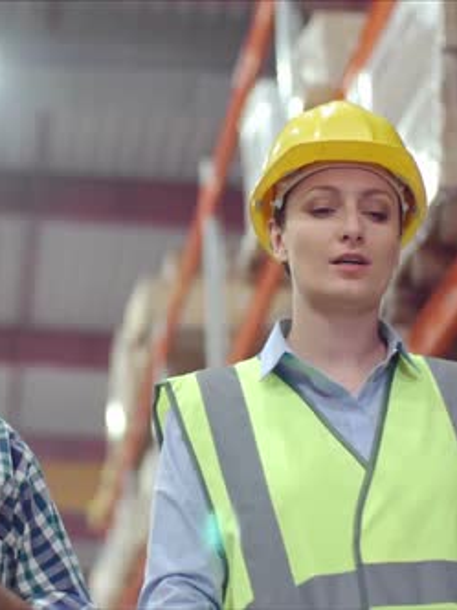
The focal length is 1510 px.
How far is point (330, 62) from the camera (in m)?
5.746
